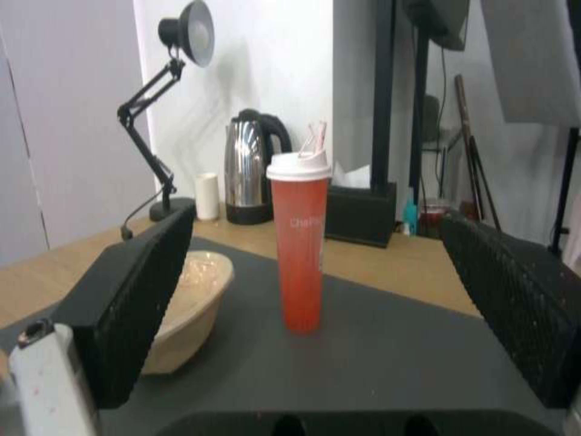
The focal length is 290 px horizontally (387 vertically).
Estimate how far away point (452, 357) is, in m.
0.375
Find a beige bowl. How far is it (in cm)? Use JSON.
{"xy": [186, 326], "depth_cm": 34.5}
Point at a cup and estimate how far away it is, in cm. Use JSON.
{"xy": [204, 182], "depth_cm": 84.2}
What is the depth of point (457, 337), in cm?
40.8
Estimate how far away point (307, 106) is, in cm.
82.2
